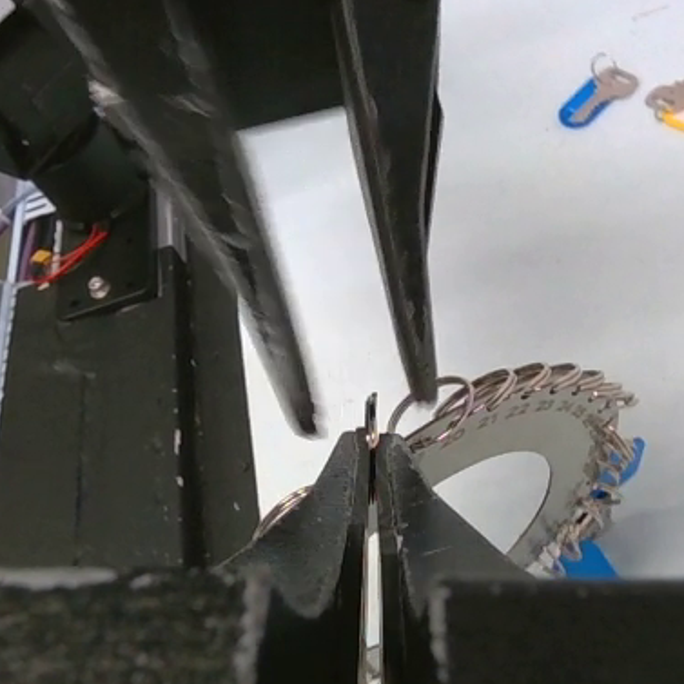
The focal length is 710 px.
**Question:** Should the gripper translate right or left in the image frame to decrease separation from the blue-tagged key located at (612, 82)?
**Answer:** Right

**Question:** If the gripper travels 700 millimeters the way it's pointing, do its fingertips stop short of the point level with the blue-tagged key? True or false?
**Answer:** False

